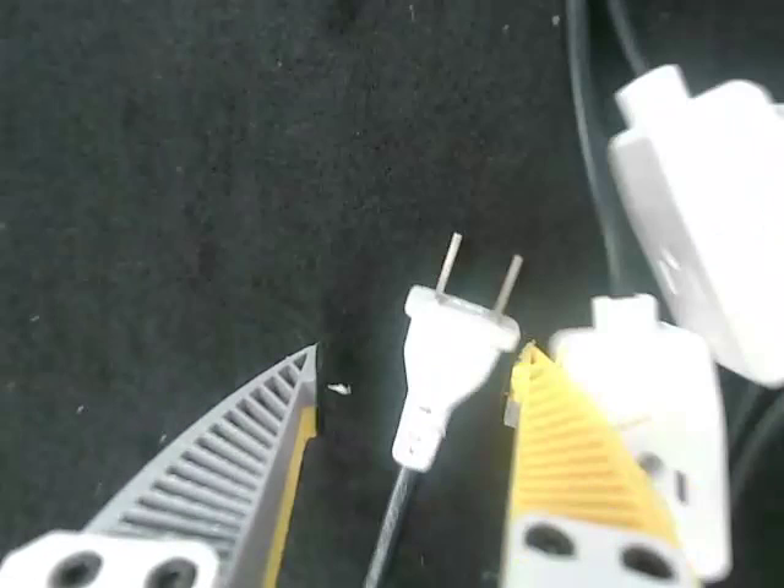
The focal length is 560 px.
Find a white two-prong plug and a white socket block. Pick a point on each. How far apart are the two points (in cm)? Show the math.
White two-prong plug: pixel (446, 349), depth ≈ 11.7 cm
White socket block: pixel (642, 406), depth ≈ 10.2 cm
Difference across the image ≈ 3.5 cm
Depth difference = 11.7 - 10.2 = 1.5 cm
Straight-line distance = √(difference across the image² + depth difference²) = √(3.5² + 1.5²) = 3.8 cm
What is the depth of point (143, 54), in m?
0.12
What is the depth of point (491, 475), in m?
0.13
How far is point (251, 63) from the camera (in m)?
0.12
